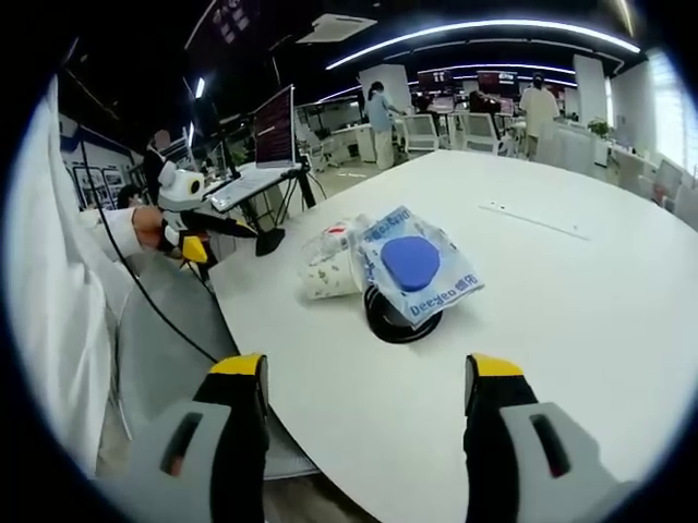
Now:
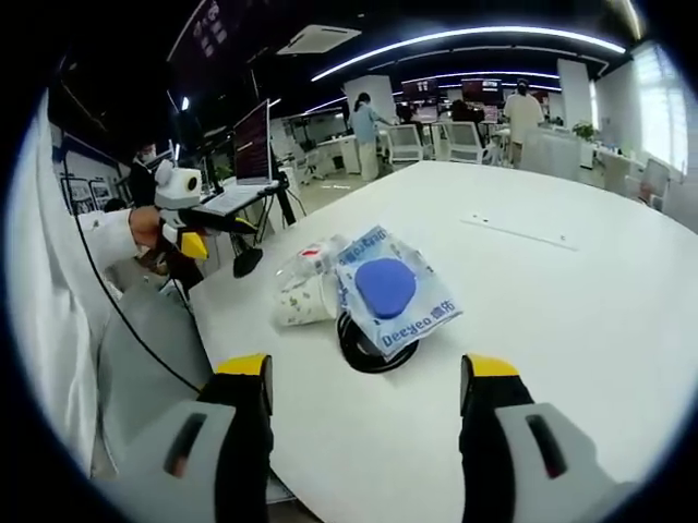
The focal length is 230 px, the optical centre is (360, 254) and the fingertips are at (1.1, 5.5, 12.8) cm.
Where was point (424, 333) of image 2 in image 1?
[449, 304]
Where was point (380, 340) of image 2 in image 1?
[407, 310]
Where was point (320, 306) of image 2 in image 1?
[348, 279]
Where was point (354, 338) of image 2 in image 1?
[381, 310]
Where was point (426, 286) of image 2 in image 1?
[450, 261]
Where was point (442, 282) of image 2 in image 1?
[465, 258]
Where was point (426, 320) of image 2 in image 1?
[451, 292]
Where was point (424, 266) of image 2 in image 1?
[448, 243]
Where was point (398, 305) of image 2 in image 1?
[424, 278]
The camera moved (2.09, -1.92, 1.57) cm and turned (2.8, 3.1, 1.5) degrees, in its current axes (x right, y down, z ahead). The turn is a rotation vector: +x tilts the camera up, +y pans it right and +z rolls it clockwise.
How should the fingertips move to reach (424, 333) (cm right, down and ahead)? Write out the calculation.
Same point in image 1: (449, 304)
Lens distortion: too large to triangulate
Depth by eye ≈ 22.7 cm
Right of the camera ≈ 6.7 cm
Down from the camera ≈ 8.4 cm
From the fingertips = (right, down, depth) - fingertips = (6.7, 8.4, 22.7) - (1.1, 5.5, 12.8) = (5.6, 2.9, 9.9) cm
Between the fingers? no
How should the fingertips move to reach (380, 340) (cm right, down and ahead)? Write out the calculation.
Same point in image 1: (407, 310)
Lens distortion: too large to triangulate
Depth by eye ≈ 24.2 cm
Right of the camera ≈ 2.2 cm
Down from the camera ≈ 9.5 cm
From the fingertips = (right, down, depth) - fingertips = (2.2, 9.5, 24.2) - (1.1, 5.5, 12.8) = (1.1, 4.0, 11.4) cm
Between the fingers? no
